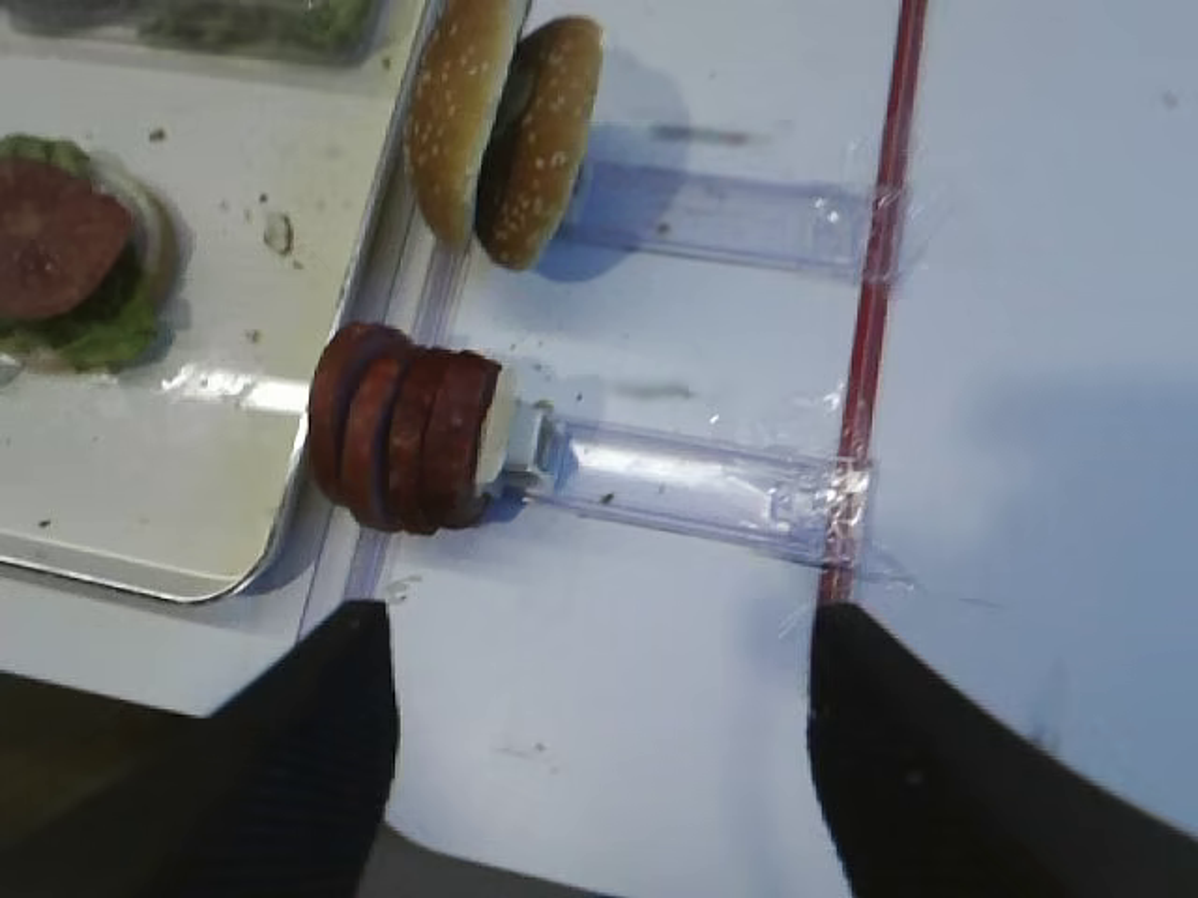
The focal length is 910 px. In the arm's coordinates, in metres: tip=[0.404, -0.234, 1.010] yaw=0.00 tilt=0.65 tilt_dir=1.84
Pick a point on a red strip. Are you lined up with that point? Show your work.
Red strip: at (905, 75)
Where the gripper would land if lowered straight down: (715, 658)
Error right in the picture: about 0.080 m
Error up in the picture: about 0.226 m
Picture right, in the arm's axes = (cos(yaw), sin(yaw)) = (cos(0.00), sin(0.00)) = (1.000, 0.000)
Picture up, in the arm's axes = (-sin(yaw), cos(yaw)) = (0.000, 1.000)
Move = error right * picture right + error up * picture up = 0.080 * (1.000, 0.000) + 0.226 * (0.000, 1.000) = (0.080, 0.226) m
Goal = tip + move = (0.404, -0.234) + (0.080, 0.226) = (0.484, -0.008) m
Distance to move = sqrt(0.080^2 + 0.226^2) = 0.240 m
Lined up (within 0.02 m)? 0.240 >= 0.02, so no
